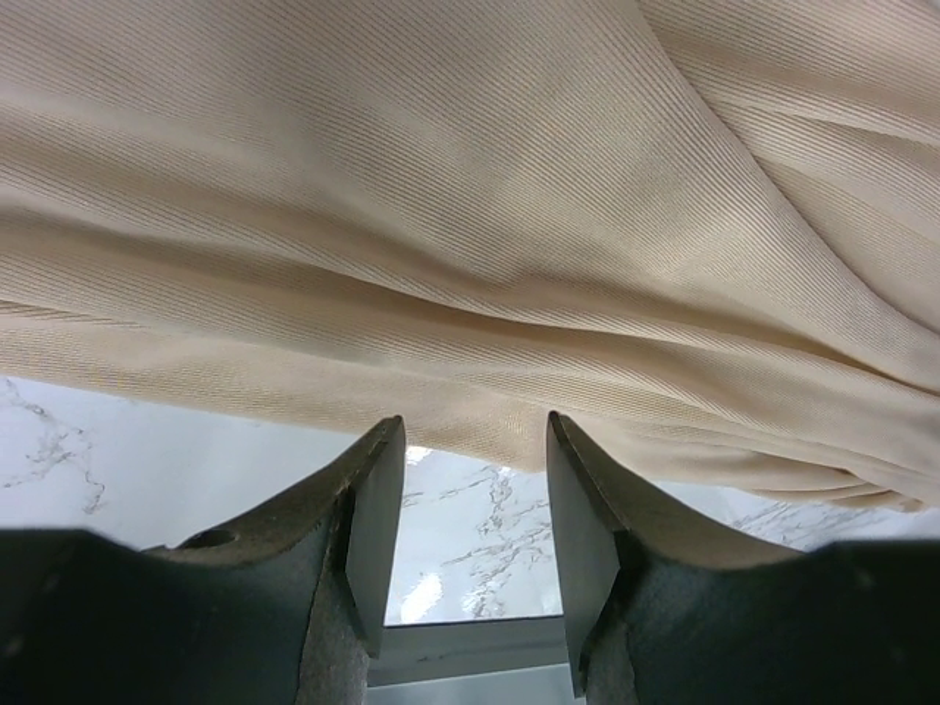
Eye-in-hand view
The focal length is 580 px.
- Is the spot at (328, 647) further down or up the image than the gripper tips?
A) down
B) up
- A)
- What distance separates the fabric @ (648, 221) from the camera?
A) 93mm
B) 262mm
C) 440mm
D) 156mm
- D)
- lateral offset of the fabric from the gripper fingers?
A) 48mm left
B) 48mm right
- B)
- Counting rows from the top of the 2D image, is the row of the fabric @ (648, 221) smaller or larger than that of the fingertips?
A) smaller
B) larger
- A)
